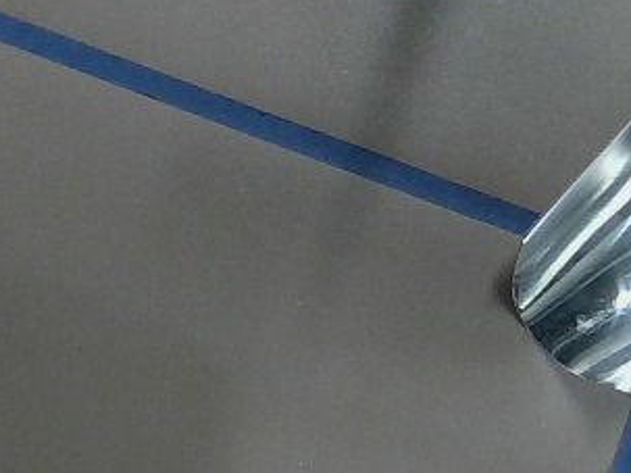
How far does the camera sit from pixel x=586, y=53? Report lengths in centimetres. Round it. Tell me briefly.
Pixel x=586, y=53 is at a depth of 36 centimetres.

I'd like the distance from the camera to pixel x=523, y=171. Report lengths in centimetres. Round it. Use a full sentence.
In this image, the depth of pixel x=523, y=171 is roughly 35 centimetres.

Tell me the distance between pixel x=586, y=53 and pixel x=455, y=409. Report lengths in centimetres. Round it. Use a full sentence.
Pixel x=455, y=409 lies at a distance from pixel x=586, y=53 of about 14 centimetres.

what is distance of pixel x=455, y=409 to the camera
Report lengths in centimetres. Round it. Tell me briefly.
In camera coordinates, pixel x=455, y=409 has a depth of 35 centimetres.

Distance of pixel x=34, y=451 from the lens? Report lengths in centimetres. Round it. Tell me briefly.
The distance between the lens and pixel x=34, y=451 is 34 centimetres.

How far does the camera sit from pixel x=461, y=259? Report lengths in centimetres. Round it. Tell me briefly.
The scene depth at pixel x=461, y=259 is 35 centimetres.

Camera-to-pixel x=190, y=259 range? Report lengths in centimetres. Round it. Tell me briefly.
In camera coordinates, pixel x=190, y=259 has a depth of 35 centimetres.

